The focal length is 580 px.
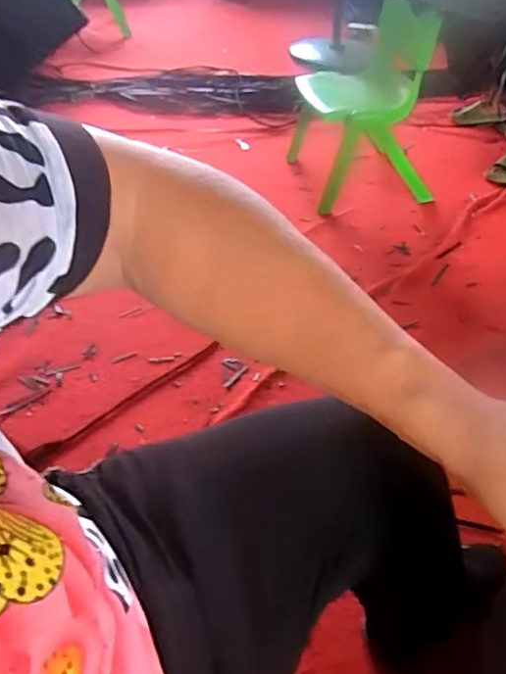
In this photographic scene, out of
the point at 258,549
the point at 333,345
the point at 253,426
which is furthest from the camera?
the point at 253,426

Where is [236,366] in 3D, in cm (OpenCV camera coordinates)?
(-2.0, 5.9, 119.8)

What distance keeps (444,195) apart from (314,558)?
1.535 meters

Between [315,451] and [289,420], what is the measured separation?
40mm

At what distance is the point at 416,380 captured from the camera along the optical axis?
0.810ft

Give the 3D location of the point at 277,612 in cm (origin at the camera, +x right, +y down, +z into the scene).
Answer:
(2.1, 19.0, 40.6)

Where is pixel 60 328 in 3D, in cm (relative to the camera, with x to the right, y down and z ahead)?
(-39.6, -2.0, 134.0)

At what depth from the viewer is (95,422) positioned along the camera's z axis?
1.134m

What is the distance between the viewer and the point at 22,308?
26.7 centimetres

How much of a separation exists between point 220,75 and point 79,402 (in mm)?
1895

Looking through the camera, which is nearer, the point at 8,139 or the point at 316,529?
the point at 8,139

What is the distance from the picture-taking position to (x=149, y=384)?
3.920ft

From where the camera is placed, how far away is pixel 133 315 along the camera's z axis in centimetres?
133.1

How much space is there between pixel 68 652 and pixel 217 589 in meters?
0.194

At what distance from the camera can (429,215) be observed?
1.653 meters

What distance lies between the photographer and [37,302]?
10.54 inches

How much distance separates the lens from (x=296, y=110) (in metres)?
2.177

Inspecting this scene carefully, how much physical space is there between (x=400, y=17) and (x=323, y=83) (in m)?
0.280

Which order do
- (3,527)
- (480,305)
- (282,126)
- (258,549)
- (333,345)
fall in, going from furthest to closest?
1. (282,126)
2. (480,305)
3. (258,549)
4. (333,345)
5. (3,527)

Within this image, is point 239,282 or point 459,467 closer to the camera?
point 459,467

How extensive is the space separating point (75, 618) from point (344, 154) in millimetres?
1507

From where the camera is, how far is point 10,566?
8.93 inches

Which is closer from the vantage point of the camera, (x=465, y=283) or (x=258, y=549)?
(x=258, y=549)
